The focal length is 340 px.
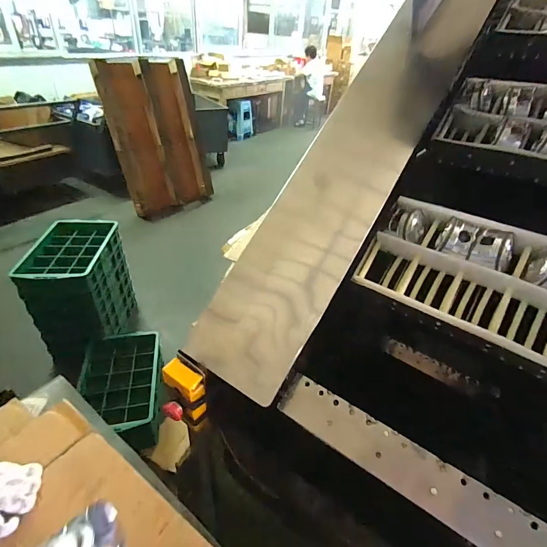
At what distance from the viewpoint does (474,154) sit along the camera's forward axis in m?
0.761

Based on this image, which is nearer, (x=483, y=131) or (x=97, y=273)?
(x=483, y=131)

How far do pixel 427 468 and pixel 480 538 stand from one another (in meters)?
0.092

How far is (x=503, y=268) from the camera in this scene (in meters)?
0.604

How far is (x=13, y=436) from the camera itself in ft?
1.971

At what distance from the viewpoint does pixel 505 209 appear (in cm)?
79.0

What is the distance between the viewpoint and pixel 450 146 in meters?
0.776

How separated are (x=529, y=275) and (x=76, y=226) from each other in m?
1.960

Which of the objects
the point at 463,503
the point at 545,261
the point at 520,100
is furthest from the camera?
the point at 520,100

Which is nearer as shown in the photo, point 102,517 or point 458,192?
point 102,517

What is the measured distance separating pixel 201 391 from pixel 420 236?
0.526 m

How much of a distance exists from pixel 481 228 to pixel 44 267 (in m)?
1.670

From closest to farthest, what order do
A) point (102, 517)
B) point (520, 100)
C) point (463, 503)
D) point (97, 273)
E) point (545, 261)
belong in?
1. point (102, 517)
2. point (463, 503)
3. point (545, 261)
4. point (520, 100)
5. point (97, 273)

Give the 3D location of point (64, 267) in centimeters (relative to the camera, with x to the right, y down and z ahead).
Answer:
(-94.9, -2.9, 153.6)

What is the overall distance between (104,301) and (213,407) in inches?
44.35

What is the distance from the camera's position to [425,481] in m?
0.480

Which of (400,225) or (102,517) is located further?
(400,225)

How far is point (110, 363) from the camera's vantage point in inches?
62.37

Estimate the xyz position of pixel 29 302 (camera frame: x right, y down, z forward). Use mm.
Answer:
(-1095, 132, 1512)

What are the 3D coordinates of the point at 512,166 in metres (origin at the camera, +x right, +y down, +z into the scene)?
(0.516, -0.232, 0.729)

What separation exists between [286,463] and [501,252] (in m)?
0.596

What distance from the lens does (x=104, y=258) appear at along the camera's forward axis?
65.85 inches

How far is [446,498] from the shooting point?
0.469 meters
